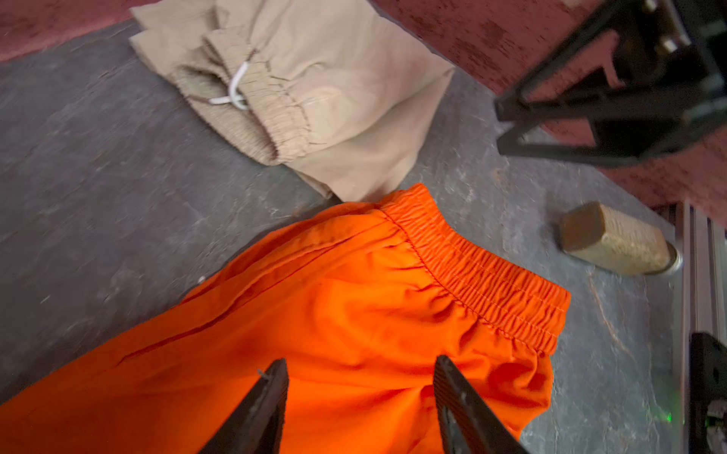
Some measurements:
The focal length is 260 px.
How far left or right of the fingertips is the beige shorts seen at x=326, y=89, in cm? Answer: 3.2 centimetres left, roughly.
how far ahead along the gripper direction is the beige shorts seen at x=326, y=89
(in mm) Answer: 233 millimetres forward.
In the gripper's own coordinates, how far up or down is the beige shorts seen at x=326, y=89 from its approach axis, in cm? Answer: Go 8.6 centimetres up.
